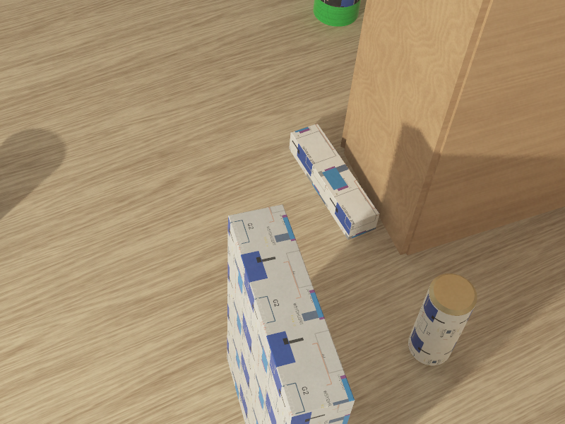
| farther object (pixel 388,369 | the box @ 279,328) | pixel 388,369 |
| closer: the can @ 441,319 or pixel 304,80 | the can @ 441,319 |
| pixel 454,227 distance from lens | 105.9 cm |
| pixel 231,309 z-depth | 83.8 cm |
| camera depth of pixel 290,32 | 131.1 cm |
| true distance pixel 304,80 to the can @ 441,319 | 50.6 cm |
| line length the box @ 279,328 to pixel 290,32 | 75.3 cm |
